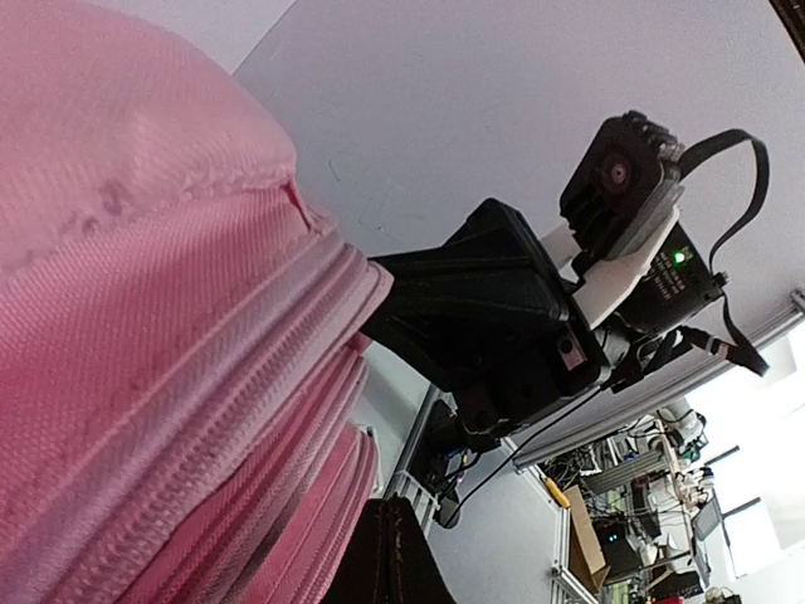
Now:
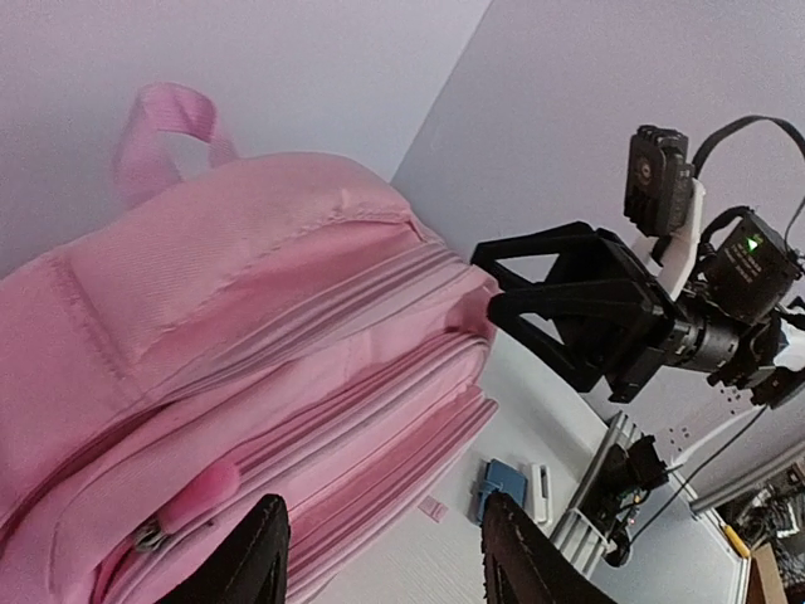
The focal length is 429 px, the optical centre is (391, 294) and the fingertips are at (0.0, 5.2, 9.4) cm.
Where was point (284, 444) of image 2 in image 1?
out of view
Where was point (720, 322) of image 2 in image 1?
[618, 331]
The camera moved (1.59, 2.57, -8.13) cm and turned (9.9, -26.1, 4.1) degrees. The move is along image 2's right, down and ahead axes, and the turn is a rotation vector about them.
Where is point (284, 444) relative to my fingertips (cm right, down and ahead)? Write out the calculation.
Same point in image 1: out of view, so can't triangulate
Estimated depth: about 13.8 cm
Right of the camera: about -3.7 cm
Down from the camera: about 5.2 cm
From the fingertips = (right, down, depth) - fingertips = (-3.7, 5.2, 13.8) - (0.0, 5.2, 9.4) = (-3.7, 0.0, 4.4) cm
Between the fingers? no
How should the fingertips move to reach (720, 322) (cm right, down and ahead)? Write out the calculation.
Same point in image 1: (618, 331)
Lens distortion: too large to triangulate
Estimated depth: about 22.9 cm
Right of the camera: about 22.0 cm
Down from the camera: about 1.9 cm
From the fingertips = (right, down, depth) - fingertips = (22.0, 1.9, 22.9) - (0.0, 5.2, 9.4) = (22.0, -3.3, 13.5) cm
Between the fingers? no
